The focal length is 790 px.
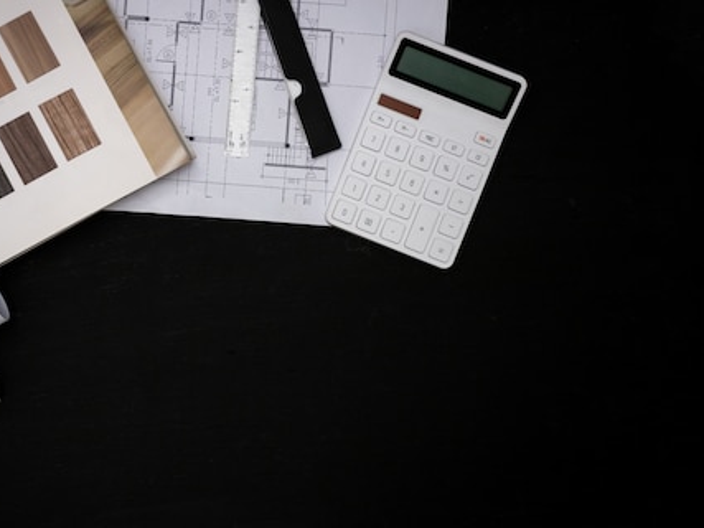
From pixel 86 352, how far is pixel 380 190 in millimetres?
285

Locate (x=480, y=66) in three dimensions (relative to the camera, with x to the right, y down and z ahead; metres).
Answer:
(0.11, -0.17, 0.68)

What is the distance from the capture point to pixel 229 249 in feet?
2.20

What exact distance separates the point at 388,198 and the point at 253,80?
0.16 m

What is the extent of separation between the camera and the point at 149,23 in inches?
26.8

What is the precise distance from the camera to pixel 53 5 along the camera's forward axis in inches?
25.6

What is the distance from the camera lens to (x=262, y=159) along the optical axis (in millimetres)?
679

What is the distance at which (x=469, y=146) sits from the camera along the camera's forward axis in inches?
26.6

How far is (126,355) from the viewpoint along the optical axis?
669mm

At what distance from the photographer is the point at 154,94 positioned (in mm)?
657

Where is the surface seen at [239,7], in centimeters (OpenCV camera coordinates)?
(-10, -22, 68)

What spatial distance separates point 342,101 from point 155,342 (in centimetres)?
26

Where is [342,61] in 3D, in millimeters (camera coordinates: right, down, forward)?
(-9, -177, 687)

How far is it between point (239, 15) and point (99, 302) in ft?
0.90

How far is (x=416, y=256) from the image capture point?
669 mm

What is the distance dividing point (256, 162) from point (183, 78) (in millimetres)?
97

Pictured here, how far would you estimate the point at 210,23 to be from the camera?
68cm

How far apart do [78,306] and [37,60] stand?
0.68 feet
